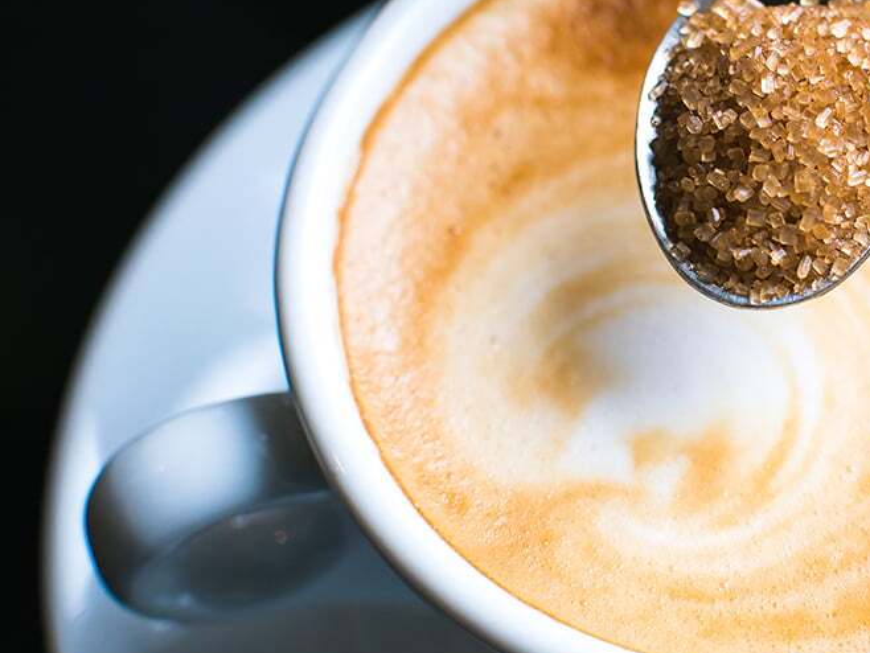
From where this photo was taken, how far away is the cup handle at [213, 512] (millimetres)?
211 mm.
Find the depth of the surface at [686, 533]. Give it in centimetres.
20.9 cm.
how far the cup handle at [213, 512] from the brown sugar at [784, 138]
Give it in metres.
0.061 m.
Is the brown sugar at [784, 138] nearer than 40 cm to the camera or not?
Yep.
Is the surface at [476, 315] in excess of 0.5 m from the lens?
Nope.
